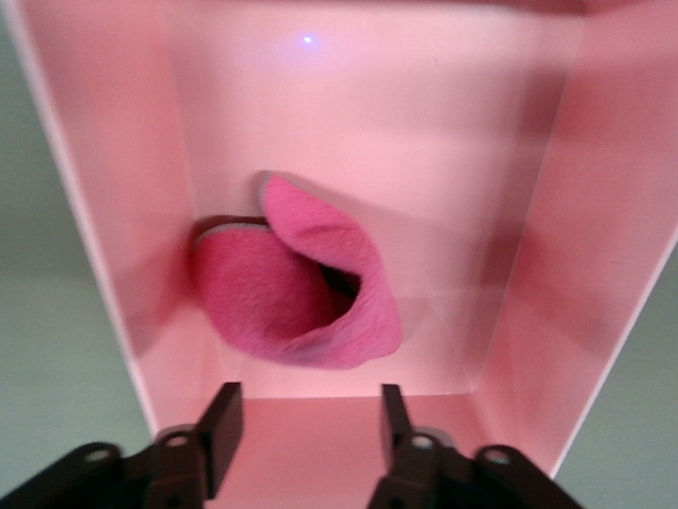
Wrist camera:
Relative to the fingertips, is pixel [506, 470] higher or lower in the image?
lower

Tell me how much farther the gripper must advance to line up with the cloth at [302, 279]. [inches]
3.4 in

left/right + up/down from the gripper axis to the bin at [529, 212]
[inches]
5.4 in to the right; 3.0 in up

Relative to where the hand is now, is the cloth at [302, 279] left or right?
left

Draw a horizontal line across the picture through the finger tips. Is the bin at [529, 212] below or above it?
above

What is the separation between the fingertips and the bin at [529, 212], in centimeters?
19.5 cm

